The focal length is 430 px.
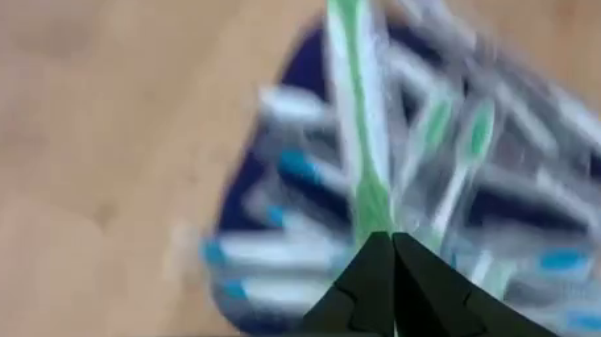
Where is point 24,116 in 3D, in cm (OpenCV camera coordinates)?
(-13.6, -2.6, 22.7)

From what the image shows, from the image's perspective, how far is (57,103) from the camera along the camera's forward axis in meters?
0.23

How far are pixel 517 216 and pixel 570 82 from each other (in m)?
0.10

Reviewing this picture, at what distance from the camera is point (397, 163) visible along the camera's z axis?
215 mm

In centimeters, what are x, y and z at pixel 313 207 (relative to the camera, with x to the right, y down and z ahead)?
(0.7, 1.9, 21.2)

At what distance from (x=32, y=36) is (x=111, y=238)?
11.8cm

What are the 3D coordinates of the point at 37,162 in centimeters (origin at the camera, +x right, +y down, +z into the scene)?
(-12.6, -0.3, 22.0)

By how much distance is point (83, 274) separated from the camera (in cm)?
20.6

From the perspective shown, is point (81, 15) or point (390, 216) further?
point (81, 15)

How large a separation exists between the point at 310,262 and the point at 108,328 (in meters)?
0.10

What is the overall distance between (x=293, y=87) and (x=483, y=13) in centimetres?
12.9

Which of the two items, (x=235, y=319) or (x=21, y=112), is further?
(x=21, y=112)

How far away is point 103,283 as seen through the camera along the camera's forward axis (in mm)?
205

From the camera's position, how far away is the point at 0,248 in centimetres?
20.9

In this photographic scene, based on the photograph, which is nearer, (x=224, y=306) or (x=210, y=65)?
(x=224, y=306)

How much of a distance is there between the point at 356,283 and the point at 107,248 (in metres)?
0.17

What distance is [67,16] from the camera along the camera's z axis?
24.3 cm

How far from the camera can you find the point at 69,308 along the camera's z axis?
202 millimetres

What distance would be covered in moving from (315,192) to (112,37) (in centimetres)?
13.8

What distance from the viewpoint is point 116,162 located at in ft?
0.73

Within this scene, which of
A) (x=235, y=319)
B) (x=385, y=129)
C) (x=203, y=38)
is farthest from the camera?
(x=203, y=38)

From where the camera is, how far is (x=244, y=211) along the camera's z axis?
0.698ft

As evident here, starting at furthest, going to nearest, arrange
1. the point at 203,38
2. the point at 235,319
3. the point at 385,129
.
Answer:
the point at 203,38
the point at 385,129
the point at 235,319
